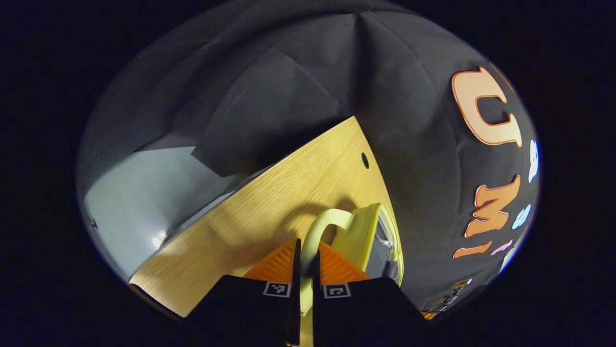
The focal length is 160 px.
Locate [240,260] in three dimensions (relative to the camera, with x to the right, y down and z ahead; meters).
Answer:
(-0.054, 0.077, 0.099)

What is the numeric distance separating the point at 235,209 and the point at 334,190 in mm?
165

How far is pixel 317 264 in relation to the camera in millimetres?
93

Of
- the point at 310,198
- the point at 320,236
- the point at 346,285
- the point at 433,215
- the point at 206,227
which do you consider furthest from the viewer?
the point at 433,215

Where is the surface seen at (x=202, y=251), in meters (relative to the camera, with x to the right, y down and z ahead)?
(-0.075, 0.061, 0.079)

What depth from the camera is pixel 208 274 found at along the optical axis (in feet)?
0.24

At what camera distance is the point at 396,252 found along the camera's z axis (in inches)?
10.66

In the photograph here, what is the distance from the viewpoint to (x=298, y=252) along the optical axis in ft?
0.35

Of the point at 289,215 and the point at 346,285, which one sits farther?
the point at 289,215

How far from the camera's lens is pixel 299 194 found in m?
0.17

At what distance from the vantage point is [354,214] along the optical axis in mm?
189

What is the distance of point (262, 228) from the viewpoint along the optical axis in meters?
0.12

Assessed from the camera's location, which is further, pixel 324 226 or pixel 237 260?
pixel 324 226

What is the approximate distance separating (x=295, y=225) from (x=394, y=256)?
283 mm

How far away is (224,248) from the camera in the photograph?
3.64 inches

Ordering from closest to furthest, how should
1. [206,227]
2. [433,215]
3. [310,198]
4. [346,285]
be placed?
[346,285]
[206,227]
[310,198]
[433,215]

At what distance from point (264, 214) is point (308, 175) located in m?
0.09

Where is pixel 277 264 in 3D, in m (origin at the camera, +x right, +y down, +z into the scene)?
(-0.021, 0.069, 0.089)

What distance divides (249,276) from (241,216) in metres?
0.06

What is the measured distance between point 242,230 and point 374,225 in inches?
5.39

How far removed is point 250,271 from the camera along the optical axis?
0.256 feet

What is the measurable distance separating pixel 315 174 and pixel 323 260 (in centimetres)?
13.4
